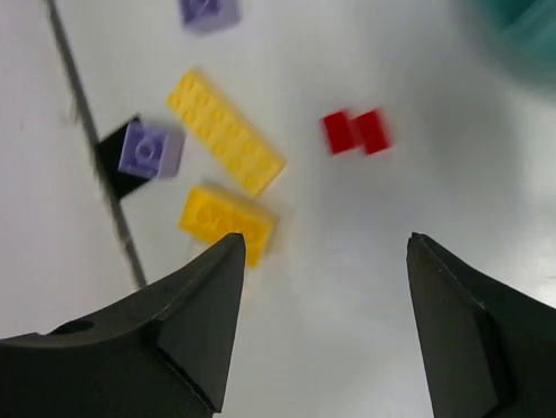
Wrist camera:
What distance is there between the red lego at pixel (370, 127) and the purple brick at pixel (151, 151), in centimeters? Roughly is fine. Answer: approx. 15 centimetres
